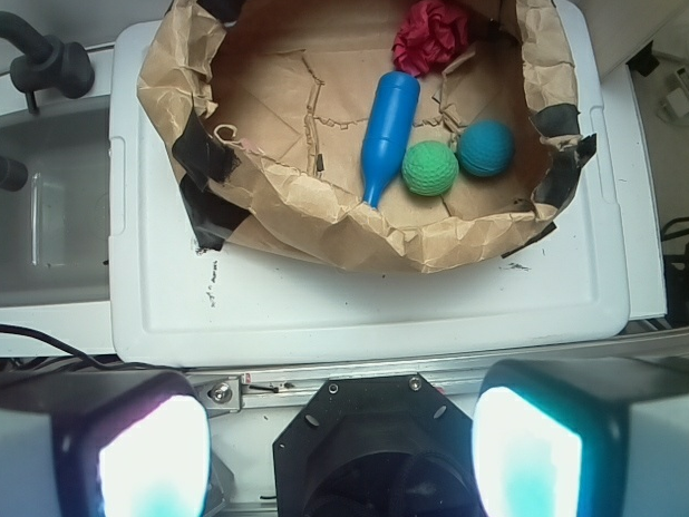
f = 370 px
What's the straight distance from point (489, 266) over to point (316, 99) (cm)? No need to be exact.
Measured point to point, point (489, 266) and point (316, 99) are 20cm apart.
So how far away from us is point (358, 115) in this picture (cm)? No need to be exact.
The range from the camera to point (358, 115) is 30cm.
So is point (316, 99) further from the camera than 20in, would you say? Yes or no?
no
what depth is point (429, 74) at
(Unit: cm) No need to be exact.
Point (429, 74) sits 30cm from the camera.
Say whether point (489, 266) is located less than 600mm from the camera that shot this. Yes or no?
yes
